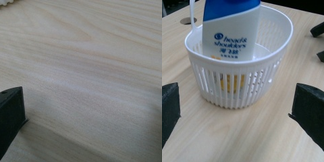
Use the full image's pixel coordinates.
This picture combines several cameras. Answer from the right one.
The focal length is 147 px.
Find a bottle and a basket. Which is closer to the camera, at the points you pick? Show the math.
Bottle: at (232, 30), depth: about 13.8 cm
Basket: at (239, 81), depth: about 17.2 cm
Depths: 13.8 < 17.2
Answer: bottle
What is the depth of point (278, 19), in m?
0.22
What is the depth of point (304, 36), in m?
0.36
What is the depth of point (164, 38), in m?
0.36
